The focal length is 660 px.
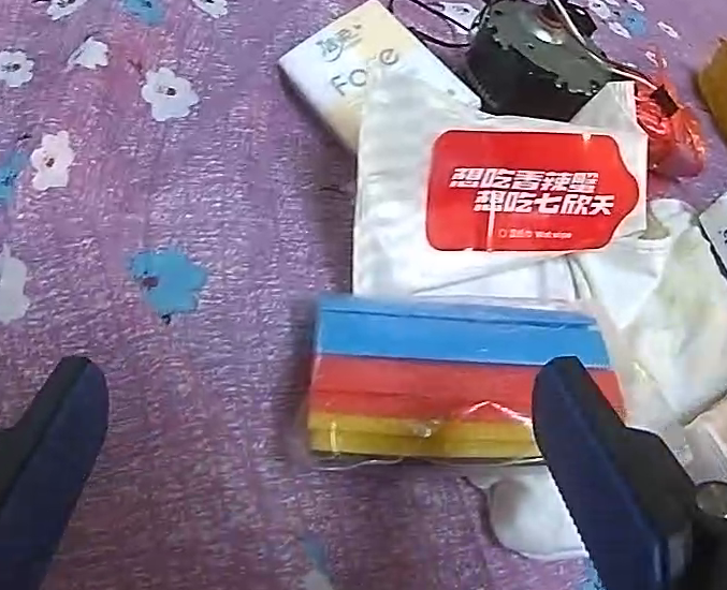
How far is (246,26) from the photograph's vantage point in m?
0.27

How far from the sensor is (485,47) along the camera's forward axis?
232 mm

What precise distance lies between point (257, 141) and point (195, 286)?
6.8 cm

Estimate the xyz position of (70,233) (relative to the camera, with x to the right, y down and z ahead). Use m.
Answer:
(-0.083, -0.016, 0.175)

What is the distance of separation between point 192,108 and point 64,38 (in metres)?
0.06

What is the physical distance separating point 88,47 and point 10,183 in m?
0.06

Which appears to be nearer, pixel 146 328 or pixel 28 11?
pixel 146 328

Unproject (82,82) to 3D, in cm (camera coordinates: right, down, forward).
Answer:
(-9.3, -6.8, 19.6)

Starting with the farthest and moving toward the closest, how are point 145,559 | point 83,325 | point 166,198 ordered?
point 166,198
point 83,325
point 145,559

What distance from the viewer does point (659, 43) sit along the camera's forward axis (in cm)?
40.4

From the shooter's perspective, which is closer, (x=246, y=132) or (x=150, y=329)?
(x=150, y=329)

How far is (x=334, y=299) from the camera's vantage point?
180 mm

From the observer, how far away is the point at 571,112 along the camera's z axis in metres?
0.23

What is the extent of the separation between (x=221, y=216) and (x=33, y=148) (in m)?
0.06

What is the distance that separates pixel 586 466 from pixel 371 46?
185mm

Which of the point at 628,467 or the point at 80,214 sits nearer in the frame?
the point at 628,467

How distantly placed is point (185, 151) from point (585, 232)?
0.14 m

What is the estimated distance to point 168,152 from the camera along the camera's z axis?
0.21 m

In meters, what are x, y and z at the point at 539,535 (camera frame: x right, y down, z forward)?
(0.046, 0.064, 0.162)

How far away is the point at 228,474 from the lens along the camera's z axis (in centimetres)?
16.1

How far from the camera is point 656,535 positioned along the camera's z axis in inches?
2.96

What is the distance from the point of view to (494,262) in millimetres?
212

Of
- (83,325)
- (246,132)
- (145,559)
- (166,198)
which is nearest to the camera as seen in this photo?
(145,559)
